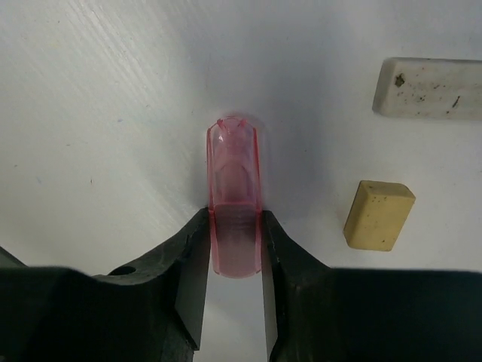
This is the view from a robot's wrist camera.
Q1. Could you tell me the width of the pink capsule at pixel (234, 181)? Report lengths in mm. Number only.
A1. 24

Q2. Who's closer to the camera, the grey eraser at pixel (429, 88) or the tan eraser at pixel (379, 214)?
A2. grey eraser

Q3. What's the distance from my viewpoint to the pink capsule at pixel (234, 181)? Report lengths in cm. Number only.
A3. 12.8

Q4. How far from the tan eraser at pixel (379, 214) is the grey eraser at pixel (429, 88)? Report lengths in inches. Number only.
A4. 2.2

